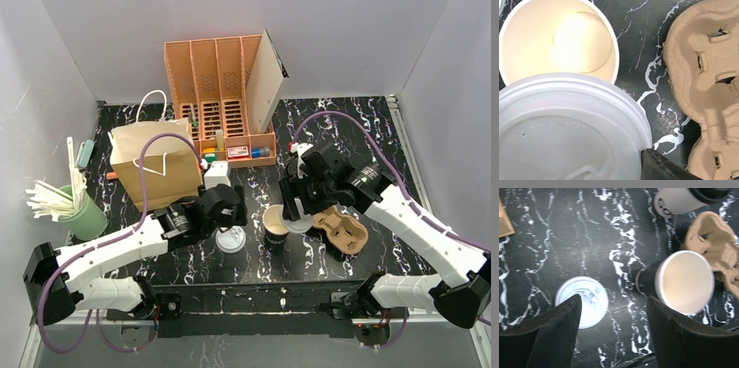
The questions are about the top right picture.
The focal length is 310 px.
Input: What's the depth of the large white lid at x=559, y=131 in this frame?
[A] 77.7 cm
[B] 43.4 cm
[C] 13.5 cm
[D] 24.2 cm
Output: [C]
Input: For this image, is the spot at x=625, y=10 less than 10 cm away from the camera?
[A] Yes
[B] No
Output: [B]
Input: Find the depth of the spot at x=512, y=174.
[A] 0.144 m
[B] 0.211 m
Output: [A]
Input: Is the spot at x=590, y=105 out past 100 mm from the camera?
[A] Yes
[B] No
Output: [A]
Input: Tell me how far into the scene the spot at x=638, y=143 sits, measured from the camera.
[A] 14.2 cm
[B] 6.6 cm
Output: [A]
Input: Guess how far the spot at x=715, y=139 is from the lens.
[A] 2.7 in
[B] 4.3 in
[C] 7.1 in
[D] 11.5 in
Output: [D]
